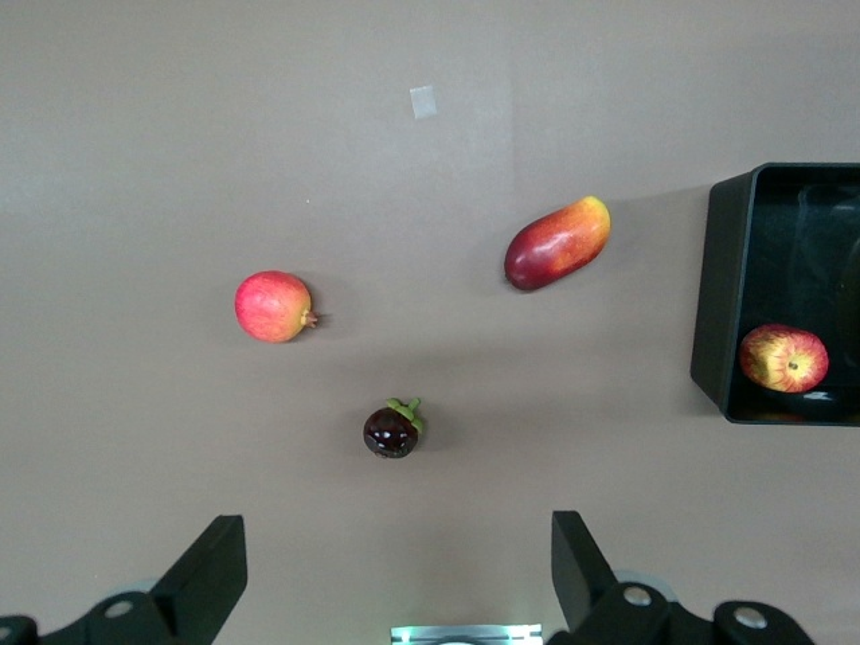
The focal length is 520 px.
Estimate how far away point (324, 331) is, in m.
0.599
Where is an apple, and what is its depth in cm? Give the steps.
Location: (782, 359)
Edges: (776, 391), (791, 327)
Size in the image = √((791 − 776)² + (391 − 327)²) = 66 px
True size ≈ 6.7 cm
Depth = focal length × true size / size in the image = 520 × 6.7 / 66 = 52.8 cm
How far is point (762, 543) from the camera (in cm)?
62.6
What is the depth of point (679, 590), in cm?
64.5
